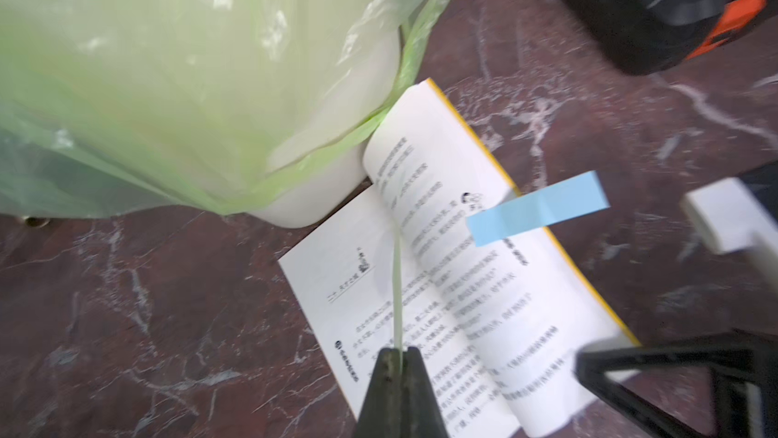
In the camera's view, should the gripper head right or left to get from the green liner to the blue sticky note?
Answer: Right.
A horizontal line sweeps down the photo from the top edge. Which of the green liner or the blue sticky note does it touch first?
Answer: The green liner.
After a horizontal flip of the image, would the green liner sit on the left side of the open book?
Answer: No.
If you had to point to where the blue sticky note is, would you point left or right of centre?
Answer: Right.
